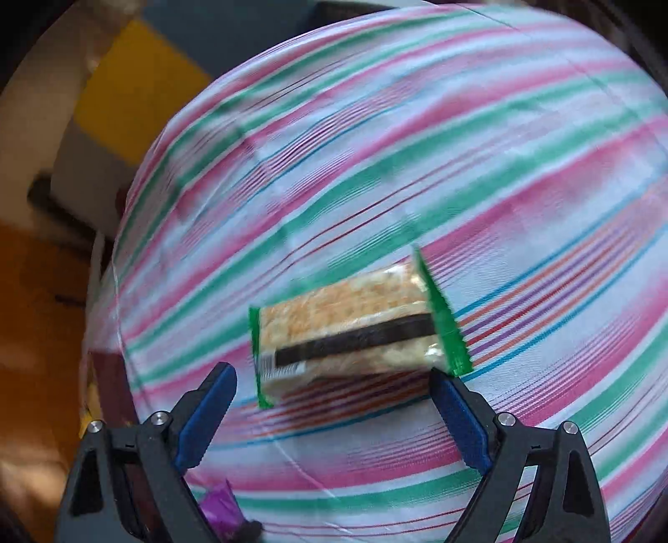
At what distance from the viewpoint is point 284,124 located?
20.0cm

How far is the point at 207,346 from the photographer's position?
18.8 centimetres

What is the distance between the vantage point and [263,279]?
6.77 inches

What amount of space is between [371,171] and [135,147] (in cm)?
84.2

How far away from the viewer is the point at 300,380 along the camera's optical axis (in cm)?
11.0

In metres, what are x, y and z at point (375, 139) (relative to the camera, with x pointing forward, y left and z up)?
(0.153, -0.030, 0.103)

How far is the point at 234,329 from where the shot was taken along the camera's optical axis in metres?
0.177

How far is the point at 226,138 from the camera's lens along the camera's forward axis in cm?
21.7

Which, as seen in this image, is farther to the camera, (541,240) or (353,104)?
(353,104)

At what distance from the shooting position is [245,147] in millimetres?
213

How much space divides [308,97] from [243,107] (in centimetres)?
7.5

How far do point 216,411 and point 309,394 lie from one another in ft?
0.211

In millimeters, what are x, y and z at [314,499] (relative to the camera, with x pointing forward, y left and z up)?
(122, 11, -132)

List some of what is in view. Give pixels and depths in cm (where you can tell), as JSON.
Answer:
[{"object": "cracker packet", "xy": [355, 326], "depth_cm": 10.5}, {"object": "purple packet", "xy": [219, 508]}]

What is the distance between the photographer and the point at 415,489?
101 mm

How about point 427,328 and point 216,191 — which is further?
point 216,191

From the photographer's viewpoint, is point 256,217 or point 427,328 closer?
point 427,328

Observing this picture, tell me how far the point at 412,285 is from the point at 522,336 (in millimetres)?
62
